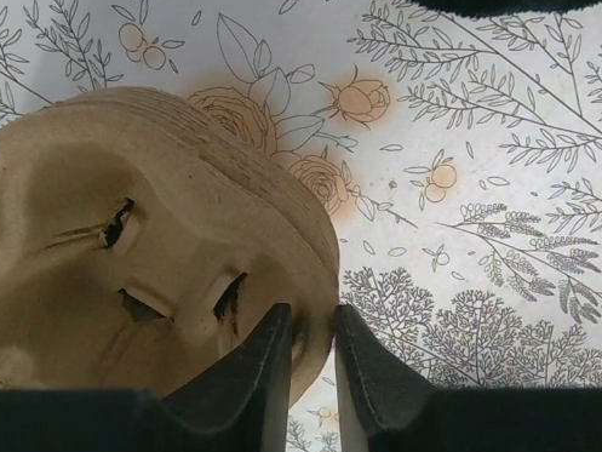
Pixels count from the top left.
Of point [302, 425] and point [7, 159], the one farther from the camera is point [302, 425].
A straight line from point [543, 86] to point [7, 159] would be 7.0 inches long.
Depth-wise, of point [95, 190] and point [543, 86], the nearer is point [95, 190].
